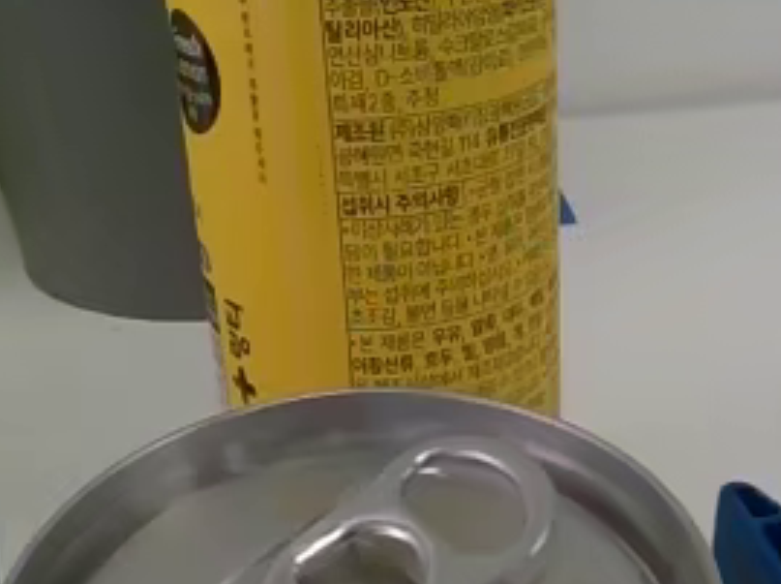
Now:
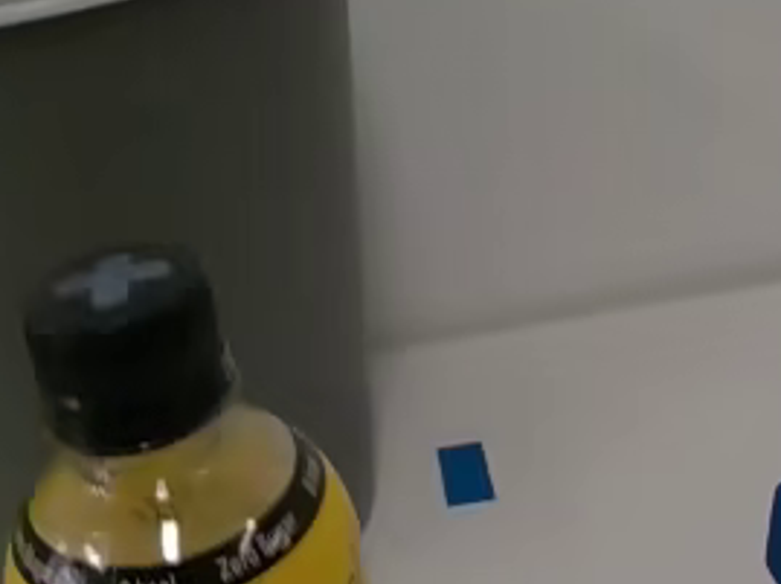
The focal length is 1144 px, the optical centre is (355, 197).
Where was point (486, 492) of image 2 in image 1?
[567, 222]
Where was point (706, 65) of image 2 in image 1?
out of view
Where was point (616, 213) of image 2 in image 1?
[703, 3]
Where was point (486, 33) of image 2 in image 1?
out of view
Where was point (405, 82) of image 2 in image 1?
out of view
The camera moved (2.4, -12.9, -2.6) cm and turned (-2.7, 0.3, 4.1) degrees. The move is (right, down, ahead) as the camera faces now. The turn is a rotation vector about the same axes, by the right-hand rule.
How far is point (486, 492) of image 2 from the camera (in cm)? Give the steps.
In image 1: (567, 222)
Lens distortion: small
Without the rotation = (567, 222) rotated by (2.7, -0.3, -4.1) degrees = (560, 153)
Parallax in y = 153 - 492 = -339 px
Pixels from centre = 153 - 197 = -44 px
Depth = (focal length * move down - pixels from centre * move ahead) / parallax = (1144 * (-12.9) - (-44) * (-2.6)) / (-339) = (-14757.6 - 114.4) / (-339) = -14872 / (-339) = 43.9 cm
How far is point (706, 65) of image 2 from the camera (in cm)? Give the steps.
In image 1: out of view, so can't triangulate
Estimated depth ~ 50.6 cm
